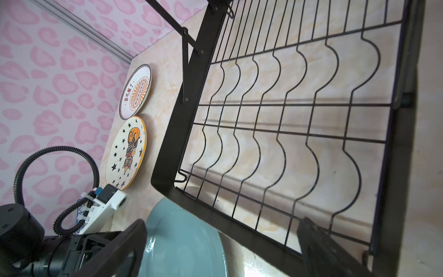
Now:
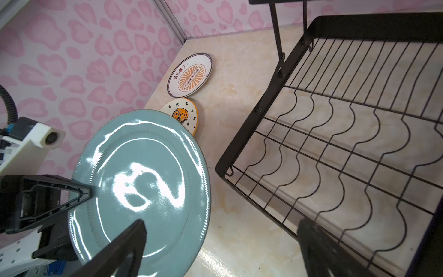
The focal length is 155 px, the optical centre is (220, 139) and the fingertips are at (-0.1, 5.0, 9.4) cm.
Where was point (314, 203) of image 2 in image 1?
[265, 179]
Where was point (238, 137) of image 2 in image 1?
[169, 138]
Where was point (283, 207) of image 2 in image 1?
[232, 195]
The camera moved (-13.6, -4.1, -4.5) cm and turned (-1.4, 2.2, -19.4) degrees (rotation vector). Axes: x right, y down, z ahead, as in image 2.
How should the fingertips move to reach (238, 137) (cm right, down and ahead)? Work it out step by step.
Same point in image 1: (169, 138)
Lens distortion: small
With the camera's turn undone = (169, 138) rotated by (1.4, -2.2, 19.4) degrees = (166, 116)
Parallax in x = 166 − 238 = -72 px
Pixels from centre = 166 − 220 = -54 px
Depth = (focal length × move right − pixels from centre × move ahead) ÷ parallax = (155 × (-13.6) − (-54) × (-4.5)) ÷ (-72) = (-2108 − 243) ÷ (-72) = -2351 ÷ (-72) = 32.7 cm
Right of the camera = (x − centre x) × depth ÷ focal length = (238 − 220) × 32.7 ÷ 155 = 3.8 cm
Down from the camera = (y − centre y) × depth ÷ focal length = (137 − 139) × 32.7 ÷ 155 = -0.4 cm
Offset = (right, down, depth) − fingertips = (3.8, -0.4, 32.7) − (-0.1, 5.0, 9.4) = (3.9, -5.4, 23.3) cm
Between the fingers? no
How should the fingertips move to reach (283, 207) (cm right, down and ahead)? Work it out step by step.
Same point in image 1: (232, 195)
Lens distortion: small
With the camera's turn undone = (232, 195) rotated by (1.4, -2.2, 19.4) degrees = (208, 191)
Parallax in x = 208 − 283 = -75 px
Pixels from centre = 208 − 220 = -12 px
Depth = (focal length × move right − pixels from centre × move ahead) ÷ parallax = (155 × (-13.6) − (-12) × (-4.5)) ÷ (-75) = (-2108 − 54) ÷ (-75) = -2162 ÷ (-75) = 28.8 cm
Right of the camera ≈ 11.8 cm
Down from the camera ≈ 11.8 cm
Offset = (right, down, depth) − fingertips = (11.8, 11.8, 28.8) − (-0.1, 5.0, 9.4) = (11.9, 6.8, 19.4) cm
Between the fingers? no
